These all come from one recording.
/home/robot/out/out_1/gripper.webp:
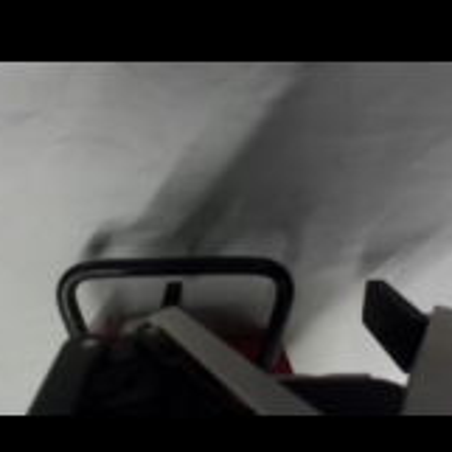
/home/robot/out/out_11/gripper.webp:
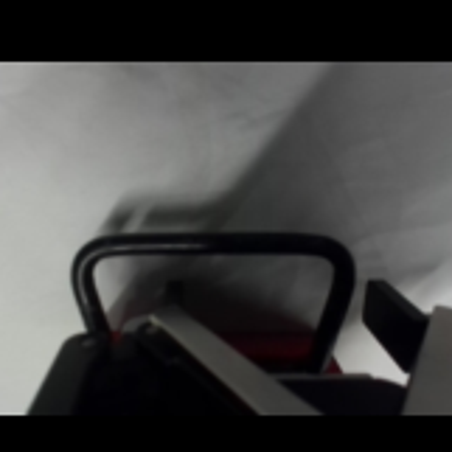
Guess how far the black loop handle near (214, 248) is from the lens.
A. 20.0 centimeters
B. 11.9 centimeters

B

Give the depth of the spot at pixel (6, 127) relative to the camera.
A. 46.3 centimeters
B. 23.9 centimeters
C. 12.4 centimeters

C

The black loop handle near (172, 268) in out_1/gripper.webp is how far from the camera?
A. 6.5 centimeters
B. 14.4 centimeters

B

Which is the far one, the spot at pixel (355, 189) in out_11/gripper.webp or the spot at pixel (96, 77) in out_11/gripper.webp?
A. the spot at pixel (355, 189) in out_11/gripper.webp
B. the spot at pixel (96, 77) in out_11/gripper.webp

A

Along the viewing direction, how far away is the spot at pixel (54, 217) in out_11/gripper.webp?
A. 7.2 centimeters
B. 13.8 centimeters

B

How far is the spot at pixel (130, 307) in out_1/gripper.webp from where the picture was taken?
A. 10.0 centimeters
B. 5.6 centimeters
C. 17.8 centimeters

C

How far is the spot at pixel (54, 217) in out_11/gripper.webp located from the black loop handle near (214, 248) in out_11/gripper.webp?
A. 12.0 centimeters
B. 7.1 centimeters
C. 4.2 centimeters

B

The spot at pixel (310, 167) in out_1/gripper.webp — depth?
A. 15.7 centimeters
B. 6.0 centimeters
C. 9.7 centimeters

A

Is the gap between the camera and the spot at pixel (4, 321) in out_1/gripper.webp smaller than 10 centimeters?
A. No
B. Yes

A

